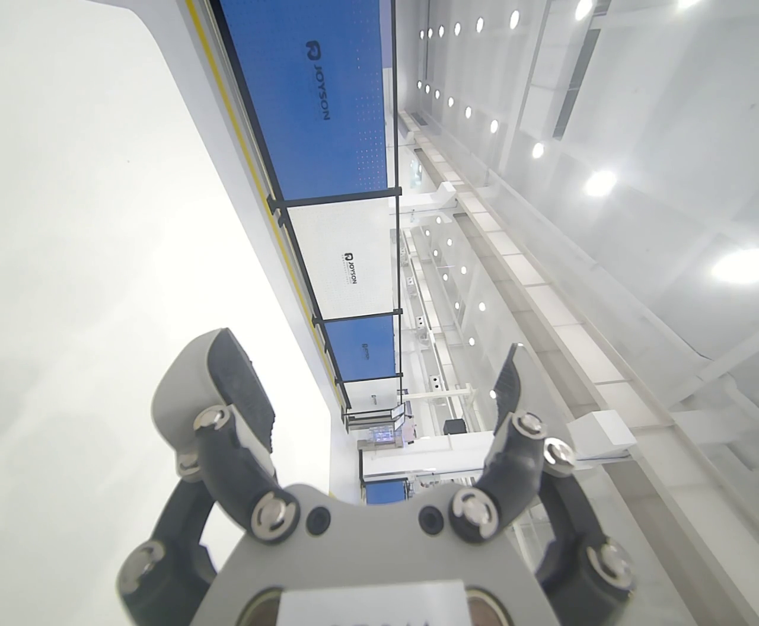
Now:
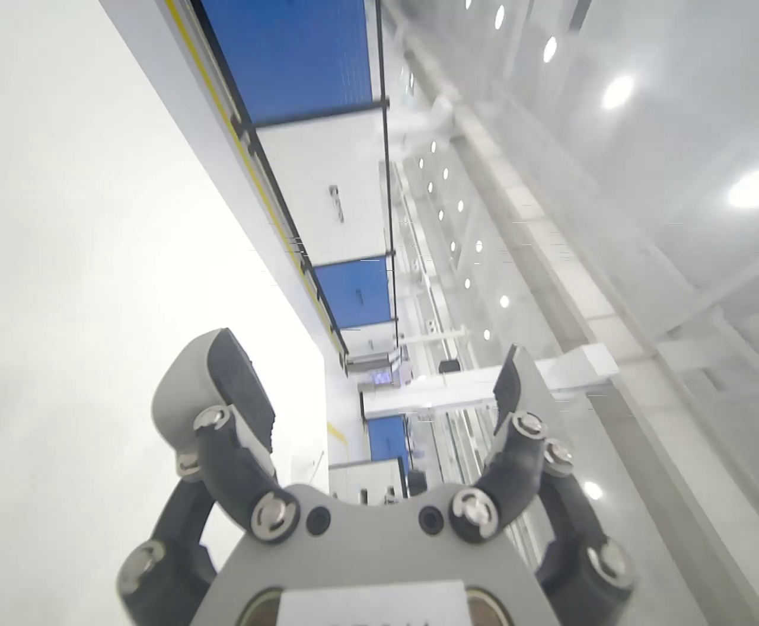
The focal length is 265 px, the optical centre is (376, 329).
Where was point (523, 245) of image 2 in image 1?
[525, 308]
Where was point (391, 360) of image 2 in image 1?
[394, 417]
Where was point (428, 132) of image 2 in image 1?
[434, 208]
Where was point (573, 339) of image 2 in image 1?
[584, 404]
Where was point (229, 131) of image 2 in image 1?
[264, 206]
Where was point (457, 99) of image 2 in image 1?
[459, 184]
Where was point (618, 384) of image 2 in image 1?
[636, 456]
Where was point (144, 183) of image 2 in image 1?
[216, 273]
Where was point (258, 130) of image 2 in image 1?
[289, 207]
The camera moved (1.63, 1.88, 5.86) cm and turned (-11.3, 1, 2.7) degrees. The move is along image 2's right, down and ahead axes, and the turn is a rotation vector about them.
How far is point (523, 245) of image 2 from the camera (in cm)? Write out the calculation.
Same point in image 1: (525, 308)
Lens distortion: small
Without the rotation = (525, 308) rotated by (11.3, -1, -2.7) degrees = (522, 247)
Shift in y = 247 - 245 = 2 px, too small to triangulate
Depth by eye: about 462.6 cm
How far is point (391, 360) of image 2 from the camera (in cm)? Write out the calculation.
Same point in image 1: (394, 417)
Lens distortion: small
Without the rotation = (394, 417) rotated by (11.3, -1, -2.7) degrees = (391, 361)
Shift in y = 361 - 360 = 1 px, too small to triangulate
Depth by eye: about 398.6 cm
